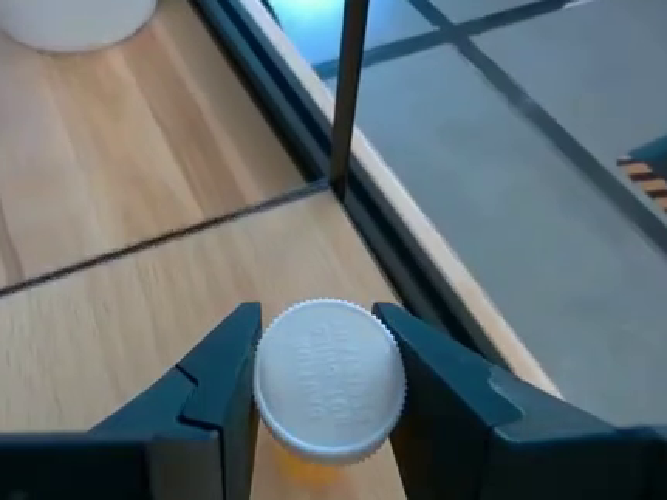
Input: Along the viewing direction, how far away is the orange bottle near (x=322, y=386)? A rough figure will do.
Output: Roughly 8 cm.
Input: closer to camera: the point at (x=438, y=172) or the pale wood shelf near (x=22, y=373)?
Output: The pale wood shelf near (x=22, y=373).
Input: distance camera the point at (x=236, y=287)
A rough figure will do.
Output: Roughly 16 cm.
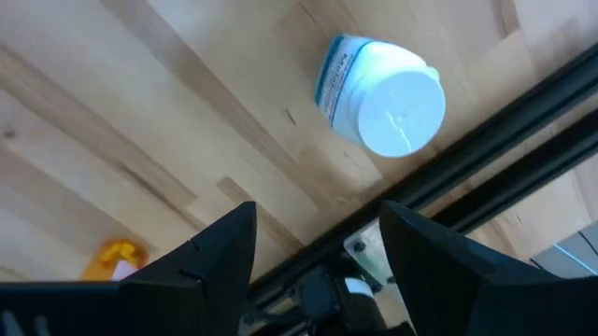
Input: Along the viewing direction, how far away is the black frame rail near (x=486, y=140)? A rough figure will do.
Output: Roughly 24 cm.
Input: distance camera the point at (x=515, y=96)
A rough figure will do.
Output: Roughly 25 cm.
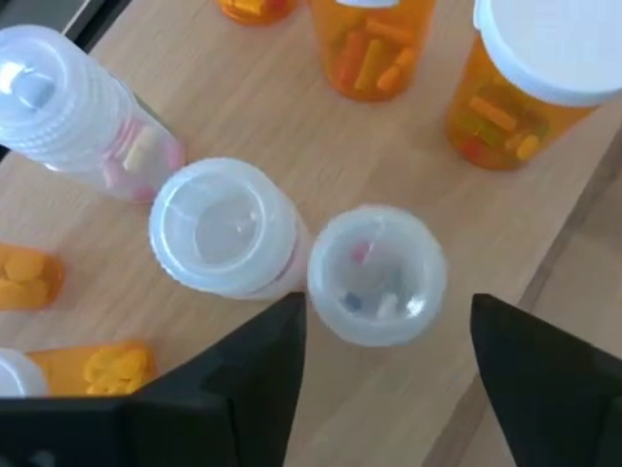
Input: Along the viewing direction, how far away is the point at (x=613, y=363)? A rough figure will do.
Output: Roughly 6 cm.
Input: distance camera the point at (x=498, y=357)
A rough figure will do.
Output: Roughly 8 cm.
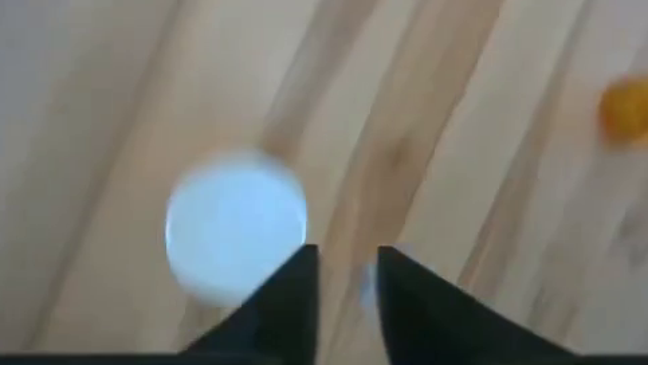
Input: Along the viewing direction, how far away is the point at (x=3, y=201)? A rough figure will do.
Output: Roughly 23 cm.
Input: distance camera the point at (x=489, y=210)
A rough figure will do.
Output: Roughly 31 cm.
